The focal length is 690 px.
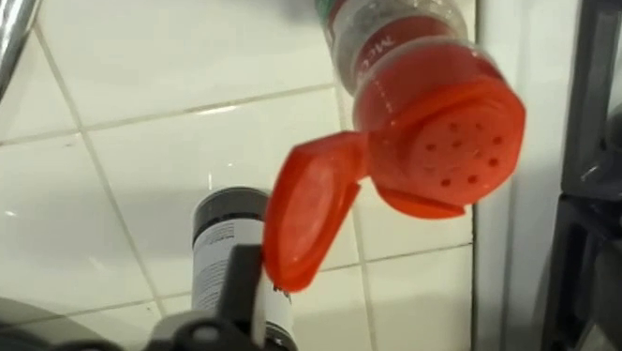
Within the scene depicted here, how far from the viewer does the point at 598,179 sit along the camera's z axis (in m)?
0.34

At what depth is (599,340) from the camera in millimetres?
312

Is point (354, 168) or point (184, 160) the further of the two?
point (184, 160)

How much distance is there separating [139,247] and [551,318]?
0.24 m

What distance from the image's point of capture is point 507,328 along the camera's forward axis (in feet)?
1.36

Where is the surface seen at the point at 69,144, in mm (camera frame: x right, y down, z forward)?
(-105, -13, 299)

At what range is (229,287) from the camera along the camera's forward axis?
13.6cm

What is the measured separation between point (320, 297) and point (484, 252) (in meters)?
0.09

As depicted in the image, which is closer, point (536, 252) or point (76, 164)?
point (76, 164)

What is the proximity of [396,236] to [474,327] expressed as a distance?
10.0cm

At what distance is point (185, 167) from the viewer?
31.1 centimetres

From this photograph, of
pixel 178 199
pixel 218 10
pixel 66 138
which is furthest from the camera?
pixel 178 199

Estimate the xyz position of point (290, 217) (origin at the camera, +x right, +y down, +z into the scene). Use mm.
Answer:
(-5, 10, 158)

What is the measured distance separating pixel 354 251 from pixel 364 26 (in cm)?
17.7

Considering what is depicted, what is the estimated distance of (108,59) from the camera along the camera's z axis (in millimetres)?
275

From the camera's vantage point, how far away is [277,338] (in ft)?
0.85

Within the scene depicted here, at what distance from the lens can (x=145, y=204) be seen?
1.059 feet

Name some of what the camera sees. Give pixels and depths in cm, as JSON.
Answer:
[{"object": "red flip lid", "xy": [312, 208], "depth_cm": 15.8}, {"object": "spice shaker", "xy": [425, 80], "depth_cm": 16.3}, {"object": "black-and-white bottle", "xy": [229, 219], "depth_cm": 31.1}]
